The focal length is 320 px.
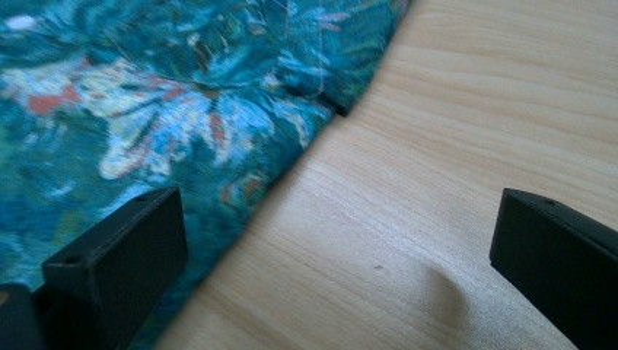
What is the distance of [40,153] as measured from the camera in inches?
5.09

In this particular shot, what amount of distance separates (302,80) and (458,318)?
0.358 feet

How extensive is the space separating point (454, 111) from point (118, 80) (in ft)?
0.512

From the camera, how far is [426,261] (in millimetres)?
110

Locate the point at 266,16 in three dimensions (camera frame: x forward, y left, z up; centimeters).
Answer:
(18.3, 2.5, 9.2)

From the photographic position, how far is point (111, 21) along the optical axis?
181mm

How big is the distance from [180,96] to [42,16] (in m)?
0.122

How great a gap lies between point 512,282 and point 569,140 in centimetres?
9.6

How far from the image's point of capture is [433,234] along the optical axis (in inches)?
4.55

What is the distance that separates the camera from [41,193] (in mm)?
121

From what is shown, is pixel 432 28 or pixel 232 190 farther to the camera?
pixel 432 28

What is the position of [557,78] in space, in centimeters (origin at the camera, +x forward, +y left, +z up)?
(16.1, -12.8, 5.0)

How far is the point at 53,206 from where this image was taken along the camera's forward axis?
11.8 cm

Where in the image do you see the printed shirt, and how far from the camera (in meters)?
[146,110], 0.132 meters

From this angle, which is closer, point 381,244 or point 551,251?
point 551,251

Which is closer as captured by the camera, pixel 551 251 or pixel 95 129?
pixel 551 251

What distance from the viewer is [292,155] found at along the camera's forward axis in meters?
0.122

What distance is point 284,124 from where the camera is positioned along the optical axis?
0.124 metres
